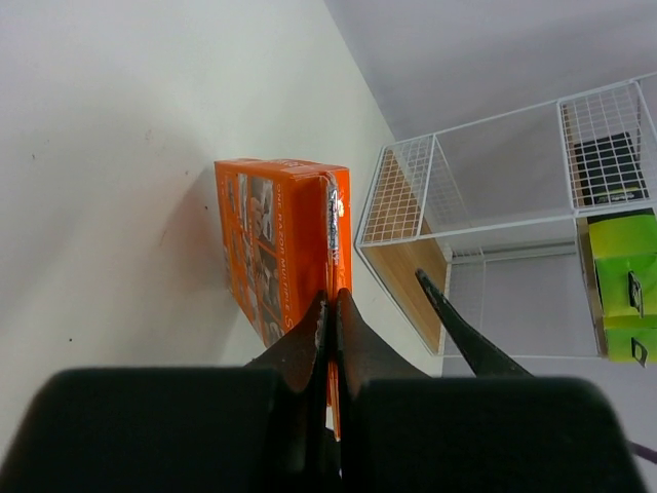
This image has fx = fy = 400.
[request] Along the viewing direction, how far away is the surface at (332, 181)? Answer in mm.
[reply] Around 139 millimeters.
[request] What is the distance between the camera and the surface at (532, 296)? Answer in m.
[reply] Around 0.775 meters.
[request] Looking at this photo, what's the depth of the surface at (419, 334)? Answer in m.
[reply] About 0.641 meters from the camera.
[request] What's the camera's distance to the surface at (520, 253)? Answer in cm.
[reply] About 83.0 centimeters from the camera.
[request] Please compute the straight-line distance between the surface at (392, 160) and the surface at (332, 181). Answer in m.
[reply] 0.488 meters or so.
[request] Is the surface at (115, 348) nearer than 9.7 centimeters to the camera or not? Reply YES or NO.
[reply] NO
